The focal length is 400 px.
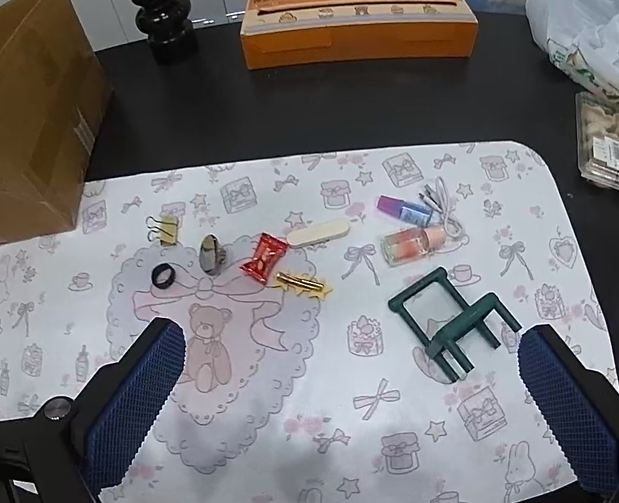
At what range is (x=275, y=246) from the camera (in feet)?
1.322

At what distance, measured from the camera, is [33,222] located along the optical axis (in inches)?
16.49

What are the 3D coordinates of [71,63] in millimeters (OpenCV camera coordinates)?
(-327, -238, 430)

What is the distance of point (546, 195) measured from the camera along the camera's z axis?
1.328 ft

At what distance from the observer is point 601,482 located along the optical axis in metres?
0.059

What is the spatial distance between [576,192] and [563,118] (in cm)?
12.9

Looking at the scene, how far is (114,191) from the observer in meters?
0.468

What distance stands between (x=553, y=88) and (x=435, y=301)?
39.0 centimetres

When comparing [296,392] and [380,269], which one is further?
[380,269]

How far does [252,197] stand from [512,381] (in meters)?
0.327

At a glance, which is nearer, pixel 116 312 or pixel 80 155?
pixel 116 312

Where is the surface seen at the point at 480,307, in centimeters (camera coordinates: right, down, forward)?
(13.5, 4.7, 30.0)

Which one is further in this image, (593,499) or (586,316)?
(586,316)

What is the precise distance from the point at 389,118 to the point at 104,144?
1.300 feet

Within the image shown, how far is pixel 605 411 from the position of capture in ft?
0.216

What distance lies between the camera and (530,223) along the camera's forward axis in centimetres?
39.1

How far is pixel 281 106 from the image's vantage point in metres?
0.502
